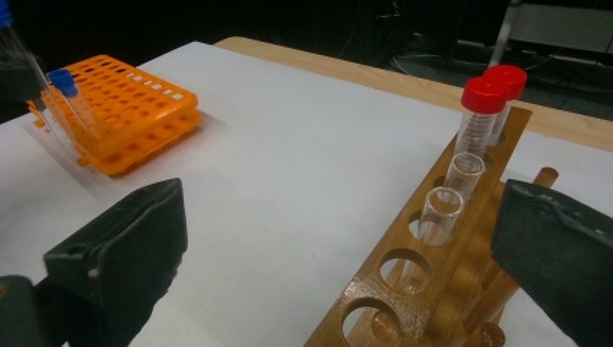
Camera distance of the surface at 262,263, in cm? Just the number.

24.4

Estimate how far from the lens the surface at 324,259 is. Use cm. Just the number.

24.2

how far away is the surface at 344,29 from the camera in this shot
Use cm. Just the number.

149.5

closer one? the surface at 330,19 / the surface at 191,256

surface at 191,256

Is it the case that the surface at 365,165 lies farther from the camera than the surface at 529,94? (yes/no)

No.

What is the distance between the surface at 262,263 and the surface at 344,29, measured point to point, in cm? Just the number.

147.8

